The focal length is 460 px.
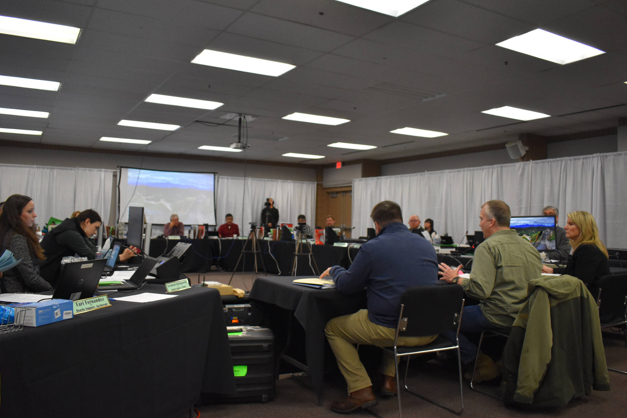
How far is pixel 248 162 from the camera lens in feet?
42.7

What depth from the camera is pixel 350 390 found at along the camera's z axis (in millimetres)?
2685

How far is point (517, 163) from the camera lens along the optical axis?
8.59 m

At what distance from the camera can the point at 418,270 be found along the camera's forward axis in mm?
2661

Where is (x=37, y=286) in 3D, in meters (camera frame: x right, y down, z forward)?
(-1.52, 0.43, 2.56)

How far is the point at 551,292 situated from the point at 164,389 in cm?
212

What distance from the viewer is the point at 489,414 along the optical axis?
268cm

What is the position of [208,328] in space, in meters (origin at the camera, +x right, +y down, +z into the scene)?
(-0.57, 0.65, 2.54)

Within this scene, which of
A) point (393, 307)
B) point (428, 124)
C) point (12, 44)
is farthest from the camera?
point (428, 124)

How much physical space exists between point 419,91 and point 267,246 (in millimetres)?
4599

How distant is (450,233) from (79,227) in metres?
7.97

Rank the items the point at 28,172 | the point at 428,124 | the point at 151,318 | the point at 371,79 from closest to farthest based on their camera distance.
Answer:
the point at 151,318 → the point at 371,79 → the point at 428,124 → the point at 28,172

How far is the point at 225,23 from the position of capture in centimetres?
398

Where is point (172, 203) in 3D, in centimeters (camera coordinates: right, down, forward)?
(-362, -13, 1185)

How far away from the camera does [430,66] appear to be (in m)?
4.89

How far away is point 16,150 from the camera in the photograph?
10.6 meters

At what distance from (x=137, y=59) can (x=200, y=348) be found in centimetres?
358

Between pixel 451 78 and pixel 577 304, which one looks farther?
pixel 451 78

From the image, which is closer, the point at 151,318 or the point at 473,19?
the point at 151,318

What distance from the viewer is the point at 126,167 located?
1145cm

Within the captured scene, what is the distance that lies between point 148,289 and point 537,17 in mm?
3576

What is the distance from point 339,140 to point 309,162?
12.7ft

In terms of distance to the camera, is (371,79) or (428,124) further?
(428,124)
